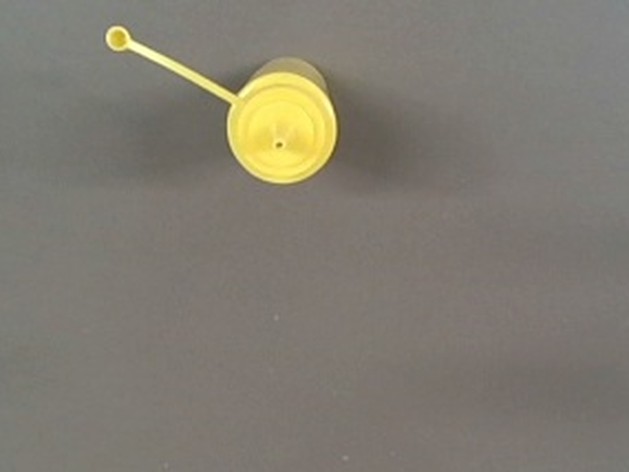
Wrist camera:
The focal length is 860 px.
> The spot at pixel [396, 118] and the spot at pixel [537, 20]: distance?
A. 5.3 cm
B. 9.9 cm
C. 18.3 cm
B. 9.9 cm
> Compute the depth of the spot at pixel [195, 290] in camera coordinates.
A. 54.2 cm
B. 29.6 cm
A. 54.2 cm
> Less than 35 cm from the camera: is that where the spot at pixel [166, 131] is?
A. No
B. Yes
A. No
